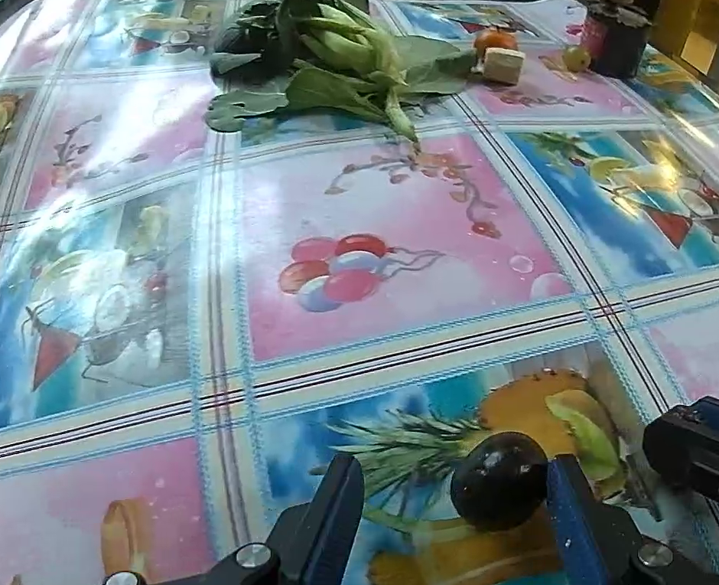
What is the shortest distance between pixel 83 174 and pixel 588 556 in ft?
1.026

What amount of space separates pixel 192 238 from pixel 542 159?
0.602 ft

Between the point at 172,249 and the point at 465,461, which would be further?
the point at 172,249

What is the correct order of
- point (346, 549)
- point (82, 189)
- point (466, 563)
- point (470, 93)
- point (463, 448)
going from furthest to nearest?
point (470, 93) > point (82, 189) > point (463, 448) > point (466, 563) > point (346, 549)

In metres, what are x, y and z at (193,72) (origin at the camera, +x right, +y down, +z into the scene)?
(-0.138, -0.173, 0.329)

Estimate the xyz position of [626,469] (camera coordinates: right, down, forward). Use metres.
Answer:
(0.085, 0.057, 0.127)

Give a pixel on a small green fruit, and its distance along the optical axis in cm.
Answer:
[577,57], 31.9 cm

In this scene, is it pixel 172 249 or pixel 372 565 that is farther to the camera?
pixel 172 249

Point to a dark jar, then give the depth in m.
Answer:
(617, 36), 0.300 m

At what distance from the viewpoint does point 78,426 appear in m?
0.151

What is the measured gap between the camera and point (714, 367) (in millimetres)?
148

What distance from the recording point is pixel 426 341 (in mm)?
165

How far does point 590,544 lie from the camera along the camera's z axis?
0.070 meters

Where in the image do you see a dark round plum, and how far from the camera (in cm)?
(497,487), 11.1 cm

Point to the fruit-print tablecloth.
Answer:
(383, 222)

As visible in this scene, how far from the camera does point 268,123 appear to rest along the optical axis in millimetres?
272

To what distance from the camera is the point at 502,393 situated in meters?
0.150

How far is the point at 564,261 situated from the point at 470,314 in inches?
2.09

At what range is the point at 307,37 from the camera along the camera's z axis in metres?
0.290

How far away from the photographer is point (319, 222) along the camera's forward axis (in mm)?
208

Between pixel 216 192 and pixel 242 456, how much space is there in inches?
5.48
